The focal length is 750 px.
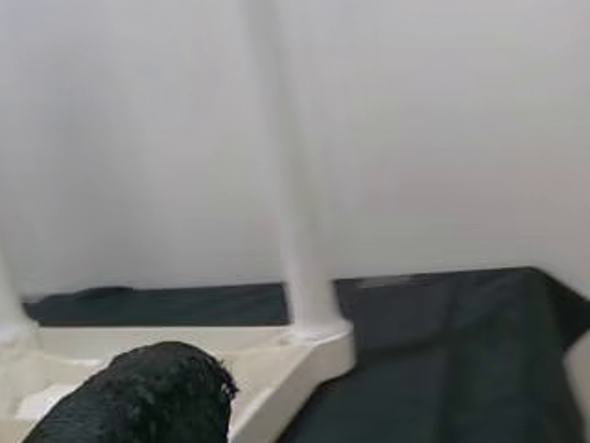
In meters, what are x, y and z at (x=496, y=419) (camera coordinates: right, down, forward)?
(0.139, 0.138, 0.498)

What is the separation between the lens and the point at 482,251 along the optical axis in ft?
2.705

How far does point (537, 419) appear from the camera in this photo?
0.488m

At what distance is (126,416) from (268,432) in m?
0.444

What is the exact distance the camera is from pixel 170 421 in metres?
0.084

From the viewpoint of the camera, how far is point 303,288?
1.973 ft

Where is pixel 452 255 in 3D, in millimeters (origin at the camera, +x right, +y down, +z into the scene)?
(177, 39, 835)

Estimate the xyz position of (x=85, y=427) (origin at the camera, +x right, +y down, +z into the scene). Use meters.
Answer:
(-0.020, 0.020, 0.075)

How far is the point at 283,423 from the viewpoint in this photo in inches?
20.64

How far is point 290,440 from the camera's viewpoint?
52.1 centimetres

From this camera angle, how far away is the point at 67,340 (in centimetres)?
72.7

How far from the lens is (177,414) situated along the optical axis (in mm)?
87

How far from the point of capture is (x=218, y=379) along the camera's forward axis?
10.1 centimetres
